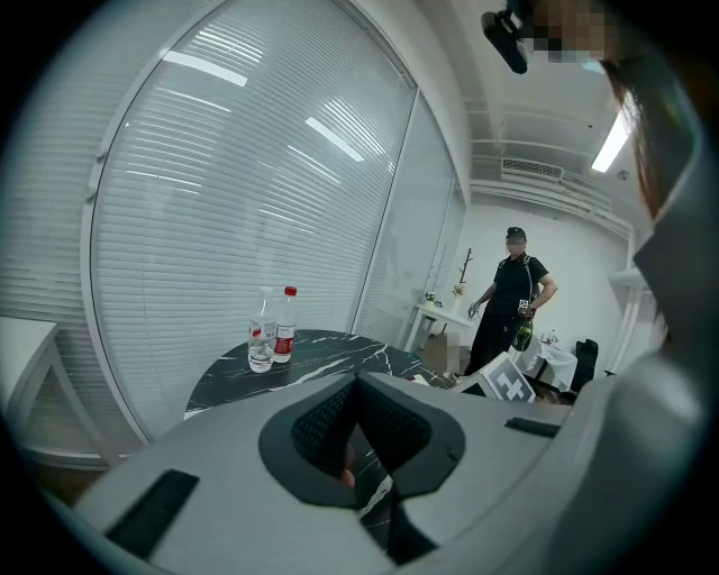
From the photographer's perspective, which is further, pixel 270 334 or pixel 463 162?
pixel 463 162

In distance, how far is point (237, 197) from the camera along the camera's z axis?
0.399 meters

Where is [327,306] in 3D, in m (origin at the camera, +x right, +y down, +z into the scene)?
(-0.160, 0.093, 0.823)

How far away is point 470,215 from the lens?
2.518m

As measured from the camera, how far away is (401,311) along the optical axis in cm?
150.7

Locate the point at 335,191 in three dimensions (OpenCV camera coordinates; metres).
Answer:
(-0.101, -0.395, 0.638)

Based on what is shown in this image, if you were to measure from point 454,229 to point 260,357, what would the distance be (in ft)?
8.409

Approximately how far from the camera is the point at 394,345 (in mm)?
1677

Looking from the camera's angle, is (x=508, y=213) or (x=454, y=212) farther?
(x=508, y=213)

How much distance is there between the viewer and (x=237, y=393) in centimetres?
29.3

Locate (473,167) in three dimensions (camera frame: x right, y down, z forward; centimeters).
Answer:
(190.6, -201.0, 217.8)

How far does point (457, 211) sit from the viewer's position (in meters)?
2.067

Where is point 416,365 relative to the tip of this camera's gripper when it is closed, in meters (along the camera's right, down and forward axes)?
(0.225, 0.271, 0.536)

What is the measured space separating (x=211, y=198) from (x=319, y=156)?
399 mm

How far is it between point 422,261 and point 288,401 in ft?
5.312

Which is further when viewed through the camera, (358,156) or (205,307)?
(358,156)

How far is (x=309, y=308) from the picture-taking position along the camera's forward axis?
0.744 meters

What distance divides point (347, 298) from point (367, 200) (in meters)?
0.519

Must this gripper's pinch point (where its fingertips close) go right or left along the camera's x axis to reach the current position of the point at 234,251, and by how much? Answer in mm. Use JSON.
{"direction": "left", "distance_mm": 395}

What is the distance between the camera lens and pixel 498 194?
6.856 feet

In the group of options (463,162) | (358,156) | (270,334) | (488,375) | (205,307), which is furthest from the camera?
(463,162)

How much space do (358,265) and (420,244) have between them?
75.5cm

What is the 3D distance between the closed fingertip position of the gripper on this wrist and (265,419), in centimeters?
7.4

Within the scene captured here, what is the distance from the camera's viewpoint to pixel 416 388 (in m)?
0.083

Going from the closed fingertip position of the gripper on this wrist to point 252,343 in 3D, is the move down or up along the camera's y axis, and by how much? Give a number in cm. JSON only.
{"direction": "down", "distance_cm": 8.5}

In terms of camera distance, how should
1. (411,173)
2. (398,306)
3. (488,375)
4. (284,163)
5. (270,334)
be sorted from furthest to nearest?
(398,306)
(411,173)
(284,163)
(270,334)
(488,375)

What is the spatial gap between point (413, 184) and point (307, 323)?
1.109m
